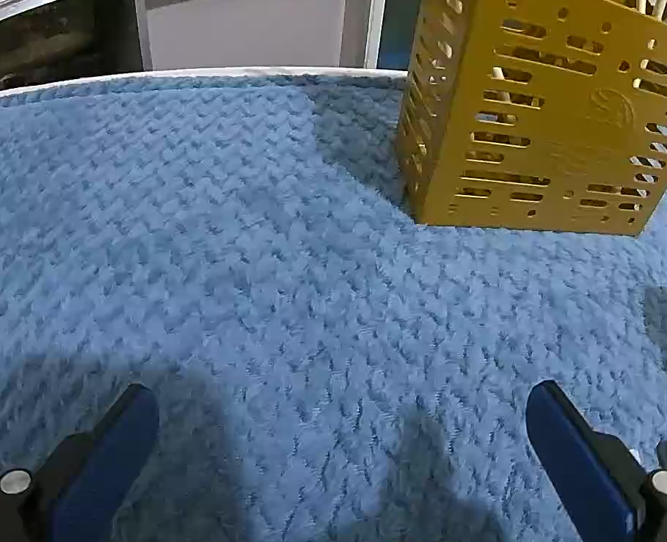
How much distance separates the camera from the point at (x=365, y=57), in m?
about 1.15 m
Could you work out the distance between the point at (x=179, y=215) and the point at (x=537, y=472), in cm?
about 19 cm
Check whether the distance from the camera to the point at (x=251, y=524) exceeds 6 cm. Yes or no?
yes
